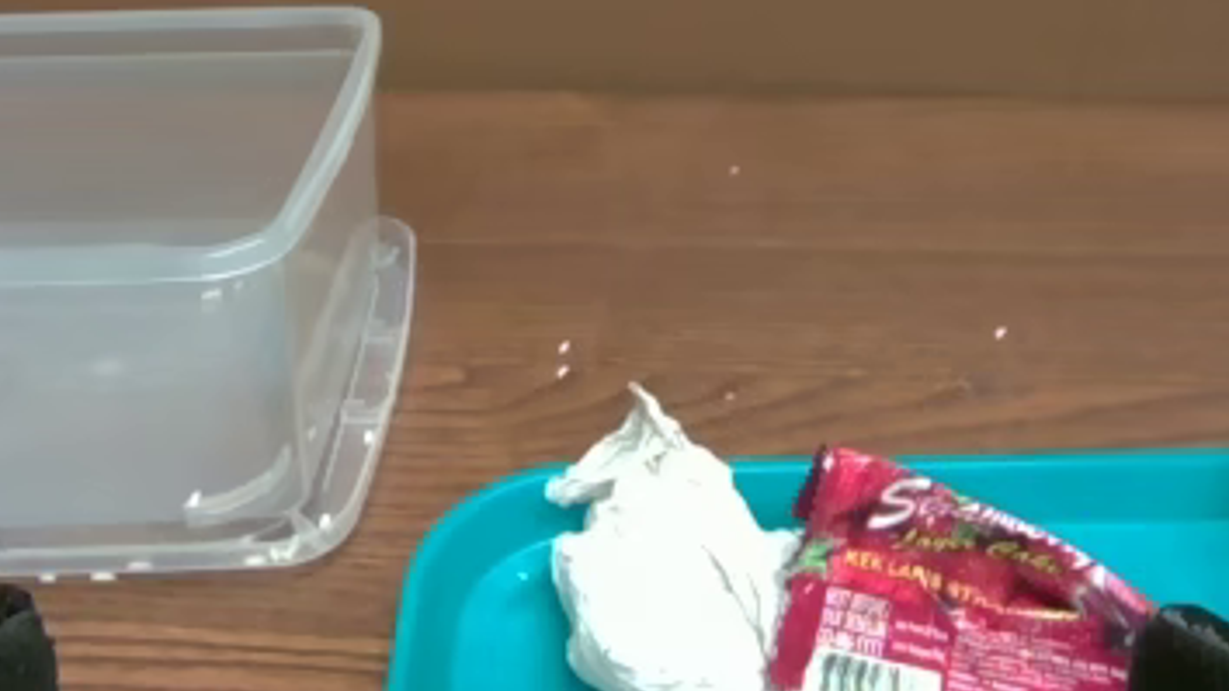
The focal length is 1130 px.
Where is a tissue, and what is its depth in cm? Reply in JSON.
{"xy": [671, 564], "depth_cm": 27.1}
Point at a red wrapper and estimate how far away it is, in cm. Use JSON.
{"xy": [956, 630], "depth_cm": 26.4}
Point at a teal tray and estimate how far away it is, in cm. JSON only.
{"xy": [1189, 519], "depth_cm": 32.7}
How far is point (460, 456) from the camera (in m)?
0.364
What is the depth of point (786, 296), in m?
0.442
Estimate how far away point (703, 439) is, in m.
0.370
